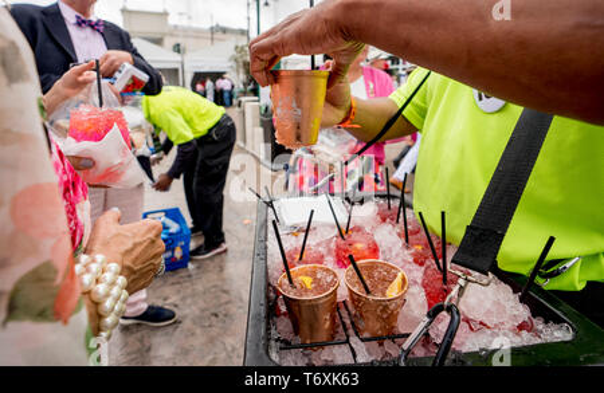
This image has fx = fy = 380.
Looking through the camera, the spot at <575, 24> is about 294mm away.
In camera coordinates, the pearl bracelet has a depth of 368mm.
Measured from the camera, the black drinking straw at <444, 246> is 478mm away.
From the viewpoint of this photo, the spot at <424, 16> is 352mm away.
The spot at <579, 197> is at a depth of 487mm.
